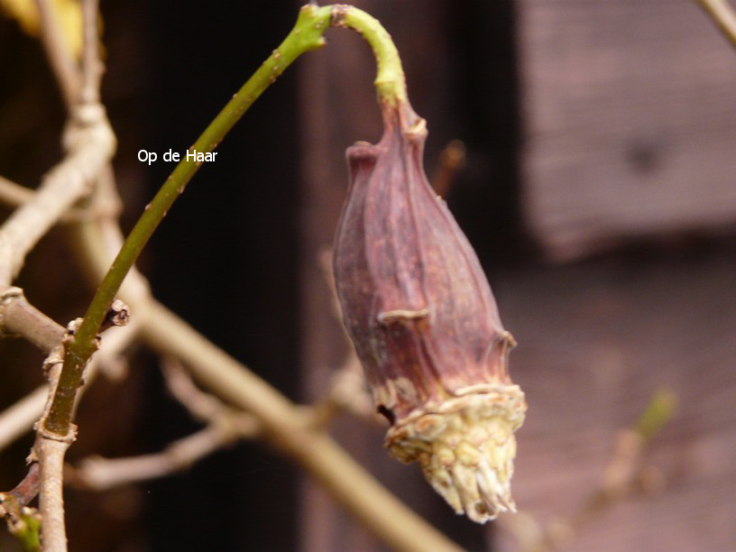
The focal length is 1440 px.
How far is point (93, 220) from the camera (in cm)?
25.4
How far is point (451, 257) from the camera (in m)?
0.179
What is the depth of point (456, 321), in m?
0.177
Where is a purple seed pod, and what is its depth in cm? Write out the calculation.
Location: (427, 324)
Edges: (383, 104), (484, 519)
Apparent size = √((484 - 383)² + (519 - 104)²) = 427 px
Actual size ≈ 5.2 cm
Distance = focal length · actual size / apparent size = 1440 · 5.2 / 427 = 17.5 cm
